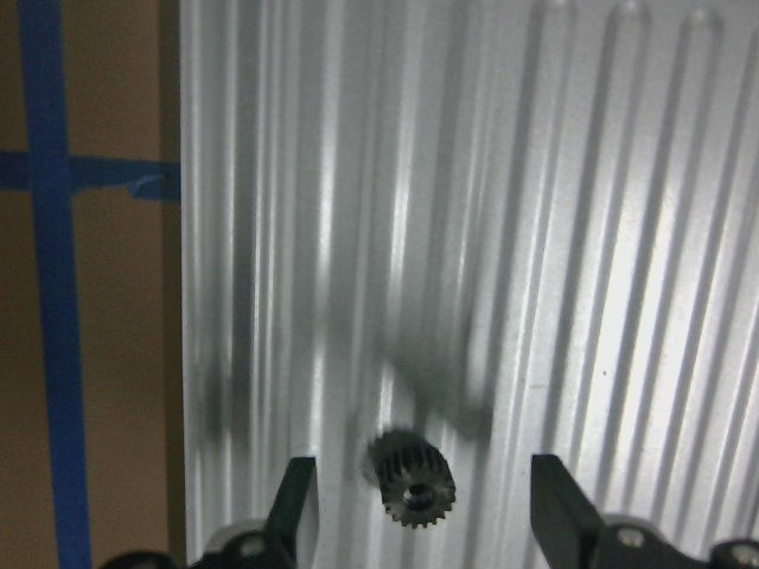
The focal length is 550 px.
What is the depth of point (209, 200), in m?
0.142
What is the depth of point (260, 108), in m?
0.141
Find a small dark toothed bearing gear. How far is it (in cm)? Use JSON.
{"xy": [418, 486], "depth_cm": 16.0}
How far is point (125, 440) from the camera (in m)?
0.160
